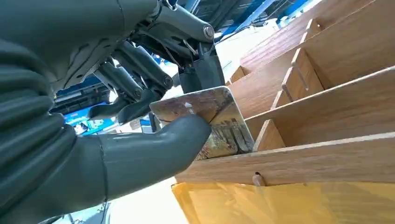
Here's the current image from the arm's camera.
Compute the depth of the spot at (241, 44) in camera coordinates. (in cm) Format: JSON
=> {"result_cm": 51.9}
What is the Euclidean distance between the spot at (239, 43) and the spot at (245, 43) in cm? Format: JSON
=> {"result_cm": 1.7}
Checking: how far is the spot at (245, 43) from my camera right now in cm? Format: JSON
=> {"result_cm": 52.3}
